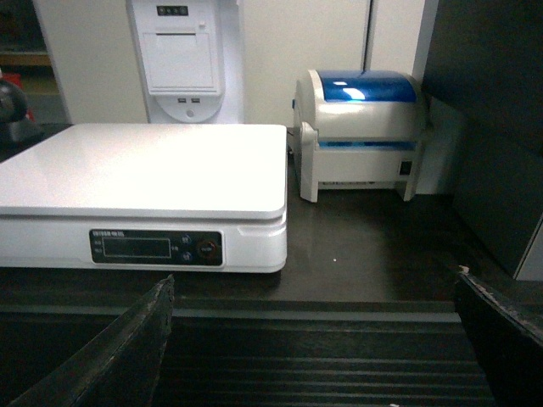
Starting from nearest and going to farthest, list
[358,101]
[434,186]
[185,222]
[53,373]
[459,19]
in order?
[53,373] < [185,222] < [459,19] < [358,101] < [434,186]

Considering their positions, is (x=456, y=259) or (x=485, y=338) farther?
(x=456, y=259)

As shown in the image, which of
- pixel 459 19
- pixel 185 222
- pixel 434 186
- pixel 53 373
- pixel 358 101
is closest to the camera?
pixel 53 373

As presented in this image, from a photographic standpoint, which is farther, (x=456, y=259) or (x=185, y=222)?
(x=456, y=259)

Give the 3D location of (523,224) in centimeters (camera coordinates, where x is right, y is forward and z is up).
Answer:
(25.3, 35.3, -1.4)

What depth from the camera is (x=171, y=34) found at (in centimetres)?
53.7

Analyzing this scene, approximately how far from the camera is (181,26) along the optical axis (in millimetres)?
531

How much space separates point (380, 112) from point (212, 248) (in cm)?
29.0

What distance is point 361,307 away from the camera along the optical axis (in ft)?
1.143

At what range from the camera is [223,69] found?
1.921ft

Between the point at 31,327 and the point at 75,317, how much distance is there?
0.168 feet

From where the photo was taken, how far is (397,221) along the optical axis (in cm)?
47.8

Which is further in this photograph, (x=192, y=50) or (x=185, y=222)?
(x=192, y=50)

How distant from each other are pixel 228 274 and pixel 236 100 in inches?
14.57

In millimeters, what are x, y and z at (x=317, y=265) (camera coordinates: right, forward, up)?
(46, 393, -63)

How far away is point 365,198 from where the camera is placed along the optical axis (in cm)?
53.2

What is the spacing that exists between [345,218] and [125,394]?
43.2 cm

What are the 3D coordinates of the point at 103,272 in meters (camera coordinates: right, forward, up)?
(-0.189, 0.373, -0.067)

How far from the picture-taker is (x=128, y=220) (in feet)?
1.082

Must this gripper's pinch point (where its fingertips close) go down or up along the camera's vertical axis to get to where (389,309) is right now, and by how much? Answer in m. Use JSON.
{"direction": "down", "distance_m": 0.078}

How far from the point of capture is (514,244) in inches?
14.41

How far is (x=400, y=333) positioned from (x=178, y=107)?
51.0cm

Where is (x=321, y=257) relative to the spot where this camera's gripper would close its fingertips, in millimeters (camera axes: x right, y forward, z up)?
(42, 305, -32)

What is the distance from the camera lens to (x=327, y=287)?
36.3 centimetres

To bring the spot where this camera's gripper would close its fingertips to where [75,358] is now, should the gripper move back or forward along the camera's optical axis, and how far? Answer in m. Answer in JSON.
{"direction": "back", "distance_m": 0.030}

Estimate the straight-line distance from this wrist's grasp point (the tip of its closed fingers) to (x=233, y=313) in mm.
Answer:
270

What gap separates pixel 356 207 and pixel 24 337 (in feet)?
1.437
